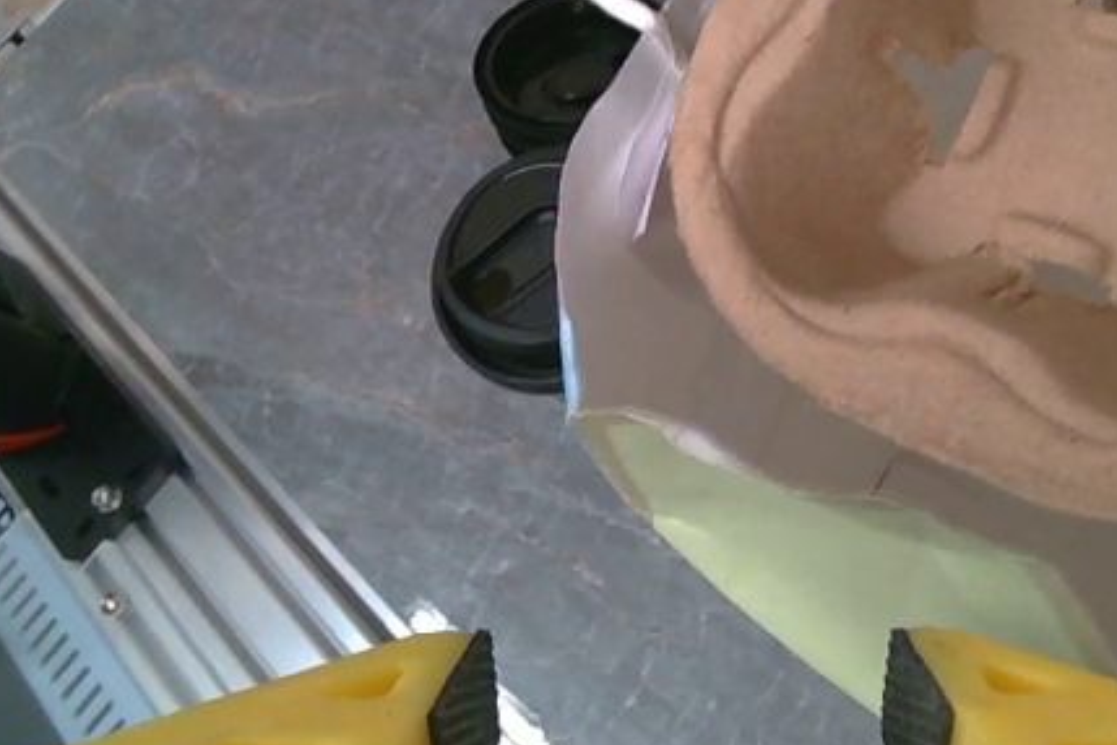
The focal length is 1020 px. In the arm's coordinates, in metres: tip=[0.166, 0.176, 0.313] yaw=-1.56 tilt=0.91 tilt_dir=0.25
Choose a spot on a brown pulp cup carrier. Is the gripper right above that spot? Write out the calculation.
Brown pulp cup carrier: at (1105, 194)
Spot straight below the gripper: (933, 726)
Error right in the picture: about 0.050 m
Error up in the picture: about 0.067 m
Picture right, in the arm's axes = (cos(yaw), sin(yaw)) = (cos(-1.56), sin(-1.56)) = (0.011, -1.000)
Picture up, in the arm's axes = (-sin(yaw), cos(yaw)) = (1.000, 0.011)
Move = error right * picture right + error up * picture up = 0.050 * (0.011, -1.000) + 0.067 * (1.000, 0.011) = (0.068, -0.049) m
Goal = tip + move = (0.166, 0.176) + (0.068, -0.049) = (0.234, 0.127) m
Distance to move = sqrt(0.068^2 + (-0.049)^2) = 0.084 m
Lined up (within 0.02 m)? 0.084 >= 0.02, so no
